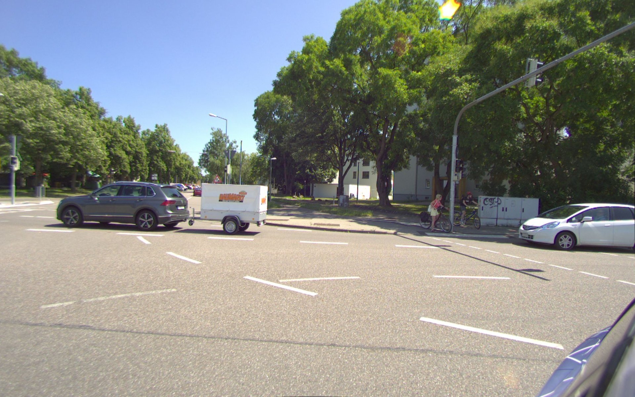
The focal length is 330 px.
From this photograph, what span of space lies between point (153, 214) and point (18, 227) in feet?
13.8

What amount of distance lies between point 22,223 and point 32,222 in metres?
0.30

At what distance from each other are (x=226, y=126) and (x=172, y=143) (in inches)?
2057

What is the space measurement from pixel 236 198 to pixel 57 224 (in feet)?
22.0

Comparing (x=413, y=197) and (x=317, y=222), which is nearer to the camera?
(x=317, y=222)

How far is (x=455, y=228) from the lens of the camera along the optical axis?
15.3m

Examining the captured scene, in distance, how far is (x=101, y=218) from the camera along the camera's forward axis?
11304mm

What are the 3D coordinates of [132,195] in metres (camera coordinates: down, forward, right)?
(0.02, 11.28, -6.21)

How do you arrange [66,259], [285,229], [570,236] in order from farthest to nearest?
[285,229] → [570,236] → [66,259]

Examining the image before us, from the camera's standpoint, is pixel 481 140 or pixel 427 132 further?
pixel 427 132

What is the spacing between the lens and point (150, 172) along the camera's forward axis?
6960 cm

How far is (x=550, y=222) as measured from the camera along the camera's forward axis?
1065 cm

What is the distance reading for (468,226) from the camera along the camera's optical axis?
626 inches

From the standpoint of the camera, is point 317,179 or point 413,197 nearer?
point 413,197

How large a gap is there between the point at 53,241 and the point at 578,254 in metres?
14.2

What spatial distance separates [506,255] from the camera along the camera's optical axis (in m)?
8.61

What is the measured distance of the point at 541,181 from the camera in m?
17.2

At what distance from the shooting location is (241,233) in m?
11.5

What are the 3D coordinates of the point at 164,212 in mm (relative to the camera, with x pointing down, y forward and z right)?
(575, 11145, -5058)

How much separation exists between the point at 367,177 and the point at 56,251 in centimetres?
7245

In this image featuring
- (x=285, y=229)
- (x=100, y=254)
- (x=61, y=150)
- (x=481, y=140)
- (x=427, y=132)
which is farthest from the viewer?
(x=61, y=150)

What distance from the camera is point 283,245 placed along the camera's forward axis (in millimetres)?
9008

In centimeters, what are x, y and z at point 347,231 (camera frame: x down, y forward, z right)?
(149, 1381, 142)
